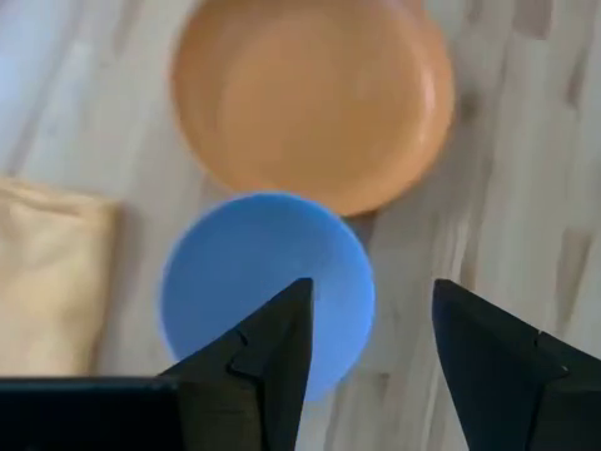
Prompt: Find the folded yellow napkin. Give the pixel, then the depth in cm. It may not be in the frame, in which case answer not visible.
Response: x=15, y=276, 31.6 cm

